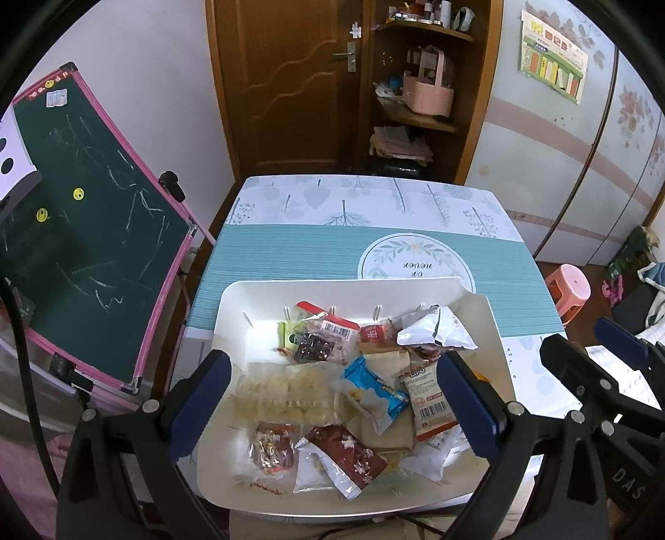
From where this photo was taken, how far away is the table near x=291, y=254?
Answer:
42.1 centimetres
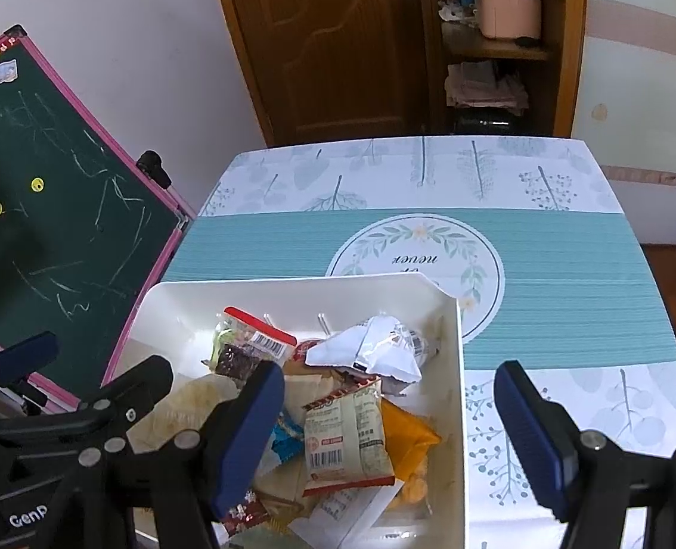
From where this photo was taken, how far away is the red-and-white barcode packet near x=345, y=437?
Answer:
22.9 centimetres
